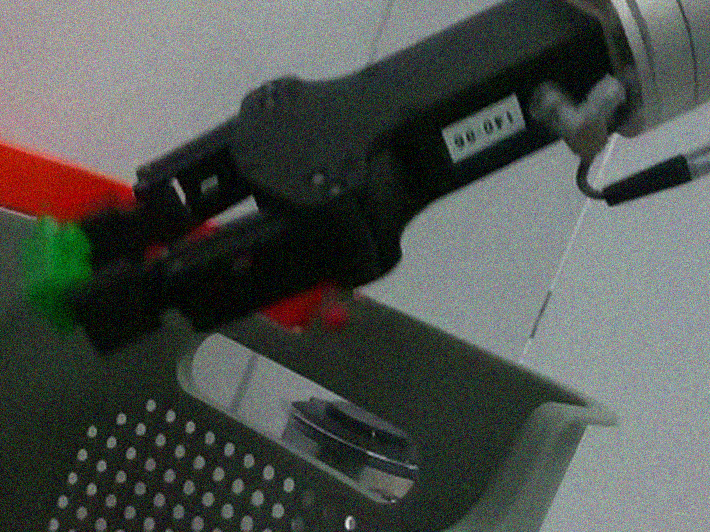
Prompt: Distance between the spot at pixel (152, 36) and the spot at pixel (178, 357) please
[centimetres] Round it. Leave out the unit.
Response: 15

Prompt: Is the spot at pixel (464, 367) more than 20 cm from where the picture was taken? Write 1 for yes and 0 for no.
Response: 1

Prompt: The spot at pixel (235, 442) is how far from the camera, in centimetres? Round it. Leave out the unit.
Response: 45

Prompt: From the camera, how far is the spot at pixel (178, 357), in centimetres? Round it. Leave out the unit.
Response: 47

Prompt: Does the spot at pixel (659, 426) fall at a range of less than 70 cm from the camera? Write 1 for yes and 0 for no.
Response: 0

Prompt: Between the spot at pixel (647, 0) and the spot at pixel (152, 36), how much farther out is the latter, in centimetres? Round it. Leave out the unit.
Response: 21

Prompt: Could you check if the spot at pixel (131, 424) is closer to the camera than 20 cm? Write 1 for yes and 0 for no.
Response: 0

